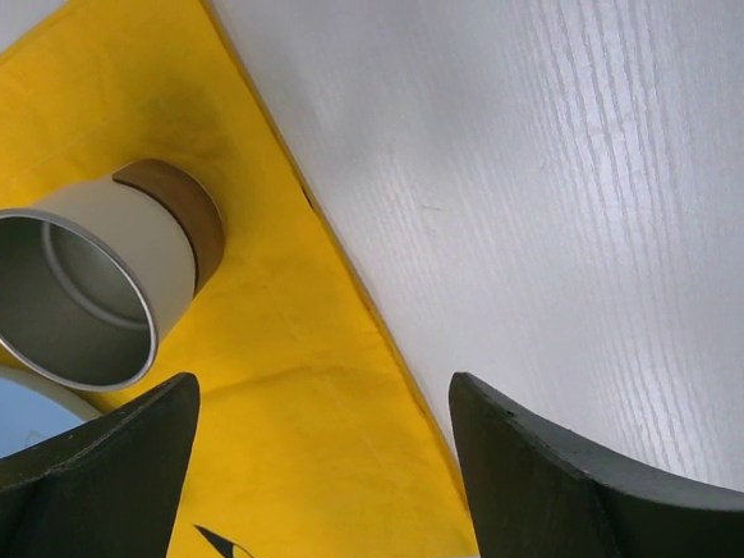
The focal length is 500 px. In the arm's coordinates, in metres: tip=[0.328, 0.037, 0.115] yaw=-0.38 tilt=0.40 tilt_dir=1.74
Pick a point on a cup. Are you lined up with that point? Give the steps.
Cup: pixel (81, 288)
Spot straight below the gripper: (372, 247)
Gap right in the picture ≈ -0.132 m
Gap up in the picture ≈ -0.017 m
Picture right, in the arm's axes = (cos(yaw), sin(yaw)) = (cos(-0.38), sin(-0.38)) = (0.929, -0.371)
Picture up, in the arm's axes = (-sin(yaw), cos(yaw)) = (0.371, 0.929)
Move = gap right × picture right + gap up × picture up = -0.132 × (0.929, -0.371) + (-0.017) × (0.371, 0.929) = (-0.129, 0.033) m
New position = tip + move = (0.328, 0.037) + (-0.129, 0.033) = (0.199, 0.070) m
Length of the move = √((-0.129)² + 0.033²) = 0.133 m
Lined up (within 0.02 m)? 0.133 ≥ 0.02, so no
